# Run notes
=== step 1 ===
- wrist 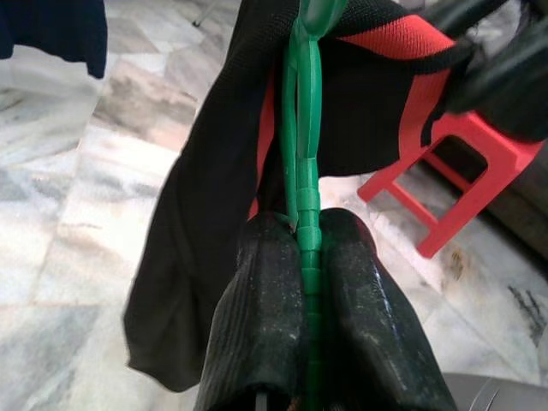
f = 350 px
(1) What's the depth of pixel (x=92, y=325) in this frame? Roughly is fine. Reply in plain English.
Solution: The camera sees pixel (x=92, y=325) at a depth of 743 mm.
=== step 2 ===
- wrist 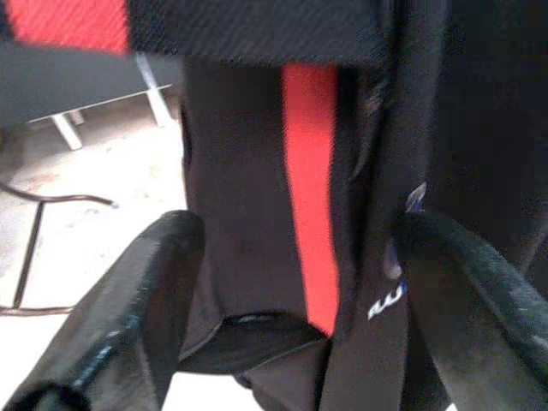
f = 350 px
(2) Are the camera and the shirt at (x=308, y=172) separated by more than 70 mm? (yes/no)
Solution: Yes
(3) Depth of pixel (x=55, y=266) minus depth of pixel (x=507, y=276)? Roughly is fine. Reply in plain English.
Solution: The distance from the camera to pixel (x=55, y=266) exceeds that to pixel (x=507, y=276) by 889 mm.
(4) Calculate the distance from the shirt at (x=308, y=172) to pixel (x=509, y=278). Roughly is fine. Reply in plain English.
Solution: Pixel (x=509, y=278) lies at a distance from the shirt at (x=308, y=172) of about 54 mm.
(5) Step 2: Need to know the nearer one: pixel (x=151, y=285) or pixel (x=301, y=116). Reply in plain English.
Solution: Of pixel (x=151, y=285) and pixel (x=301, y=116), the one in front from the camera's view is pixel (x=151, y=285).
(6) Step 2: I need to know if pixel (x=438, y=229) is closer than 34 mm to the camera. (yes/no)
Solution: No
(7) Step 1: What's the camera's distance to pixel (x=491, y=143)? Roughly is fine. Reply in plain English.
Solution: The camera sees pixel (x=491, y=143) at a depth of 915 mm.
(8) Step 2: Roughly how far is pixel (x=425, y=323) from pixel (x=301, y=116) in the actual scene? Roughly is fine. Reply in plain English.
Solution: The straight-line distance between pixel (x=425, y=323) and pixel (x=301, y=116) is 60 mm.
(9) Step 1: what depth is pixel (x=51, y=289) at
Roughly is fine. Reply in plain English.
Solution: The distance between the lens and pixel (x=51, y=289) is 751 mm.
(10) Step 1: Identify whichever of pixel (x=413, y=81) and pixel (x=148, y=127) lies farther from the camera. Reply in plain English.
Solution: For pixel (x=413, y=81) versus pixel (x=148, y=127), the deeper object is pixel (x=148, y=127).
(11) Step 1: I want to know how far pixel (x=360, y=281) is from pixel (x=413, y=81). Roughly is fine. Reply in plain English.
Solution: The distance from pixel (x=360, y=281) to pixel (x=413, y=81) is 95 mm.
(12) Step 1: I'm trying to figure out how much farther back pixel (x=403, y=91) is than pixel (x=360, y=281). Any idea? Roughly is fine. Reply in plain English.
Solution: The front-to-back separation from pixel (x=360, y=281) back to pixel (x=403, y=91) is 71 mm.
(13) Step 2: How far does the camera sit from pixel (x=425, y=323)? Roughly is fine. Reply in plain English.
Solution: The range from the camera to pixel (x=425, y=323) is 82 mm.
